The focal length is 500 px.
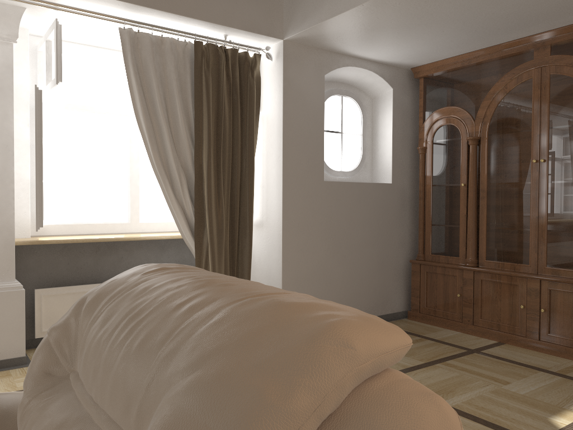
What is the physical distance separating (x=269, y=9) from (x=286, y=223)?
63.0 inches

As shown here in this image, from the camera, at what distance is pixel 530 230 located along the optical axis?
369 centimetres

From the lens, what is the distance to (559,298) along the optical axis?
3493 millimetres

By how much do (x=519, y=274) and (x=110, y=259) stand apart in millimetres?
3141

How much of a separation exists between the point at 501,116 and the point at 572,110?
53 cm

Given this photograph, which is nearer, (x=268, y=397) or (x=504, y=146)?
(x=268, y=397)

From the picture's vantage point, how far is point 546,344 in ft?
11.6

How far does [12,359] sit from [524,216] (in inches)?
146

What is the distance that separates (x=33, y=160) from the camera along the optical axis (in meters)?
3.70

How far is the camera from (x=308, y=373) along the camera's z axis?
692 millimetres

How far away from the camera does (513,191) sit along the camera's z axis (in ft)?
12.5

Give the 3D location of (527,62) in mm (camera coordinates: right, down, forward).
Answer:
(1794, -1132, 3696)

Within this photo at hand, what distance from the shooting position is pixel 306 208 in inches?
155

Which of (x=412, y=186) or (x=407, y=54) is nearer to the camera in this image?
(x=407, y=54)

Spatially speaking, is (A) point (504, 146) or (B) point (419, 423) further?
(A) point (504, 146)

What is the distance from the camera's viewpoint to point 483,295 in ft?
13.1

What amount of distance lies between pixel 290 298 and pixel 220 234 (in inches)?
106

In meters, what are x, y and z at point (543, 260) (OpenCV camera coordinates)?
(1.87, 0.33, 3.62)

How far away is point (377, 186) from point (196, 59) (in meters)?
1.90

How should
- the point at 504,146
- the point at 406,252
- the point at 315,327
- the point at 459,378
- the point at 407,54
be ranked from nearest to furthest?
the point at 315,327 → the point at 459,378 → the point at 504,146 → the point at 407,54 → the point at 406,252

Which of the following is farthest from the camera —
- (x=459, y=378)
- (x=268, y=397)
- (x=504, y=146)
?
(x=504, y=146)

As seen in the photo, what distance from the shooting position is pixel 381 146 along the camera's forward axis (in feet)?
15.1

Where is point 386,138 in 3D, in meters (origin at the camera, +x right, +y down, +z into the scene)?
(0.92, -0.71, 4.55)
